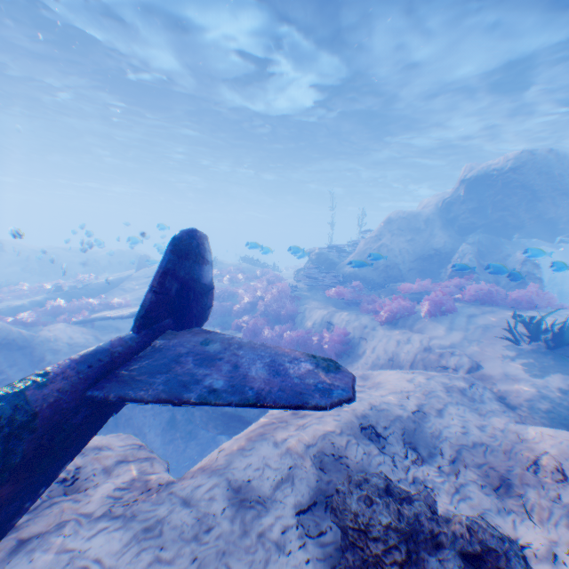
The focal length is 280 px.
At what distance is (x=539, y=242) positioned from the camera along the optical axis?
19.4 meters

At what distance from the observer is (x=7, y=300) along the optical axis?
52.7 feet

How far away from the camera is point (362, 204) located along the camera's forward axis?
48.0 meters

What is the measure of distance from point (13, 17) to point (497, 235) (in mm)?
24168

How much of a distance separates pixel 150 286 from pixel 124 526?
2390 mm

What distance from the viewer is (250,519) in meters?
2.83

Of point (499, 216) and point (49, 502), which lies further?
point (499, 216)

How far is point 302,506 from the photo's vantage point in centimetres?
311

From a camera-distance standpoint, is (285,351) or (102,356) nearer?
(102,356)

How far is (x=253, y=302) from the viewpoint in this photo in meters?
14.5

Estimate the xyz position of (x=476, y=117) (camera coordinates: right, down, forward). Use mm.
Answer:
(12178, -10547, 18000)

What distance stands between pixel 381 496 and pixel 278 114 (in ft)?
69.6

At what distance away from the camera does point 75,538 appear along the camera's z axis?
2.41 metres

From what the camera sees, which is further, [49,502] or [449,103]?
[449,103]

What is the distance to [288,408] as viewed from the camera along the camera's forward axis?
271 cm

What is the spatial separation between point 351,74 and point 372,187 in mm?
23085

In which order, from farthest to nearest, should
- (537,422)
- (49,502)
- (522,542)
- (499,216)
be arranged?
(499,216)
(537,422)
(522,542)
(49,502)

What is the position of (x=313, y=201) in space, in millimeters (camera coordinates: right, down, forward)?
(4815, -13852, 47406)

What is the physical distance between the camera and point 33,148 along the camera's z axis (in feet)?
95.2

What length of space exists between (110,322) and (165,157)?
22230mm

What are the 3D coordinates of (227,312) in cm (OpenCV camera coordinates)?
(-297, 145, 1476)

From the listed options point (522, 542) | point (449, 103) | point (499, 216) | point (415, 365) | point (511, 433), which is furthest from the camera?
point (449, 103)

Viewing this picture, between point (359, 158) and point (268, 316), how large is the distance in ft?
66.5
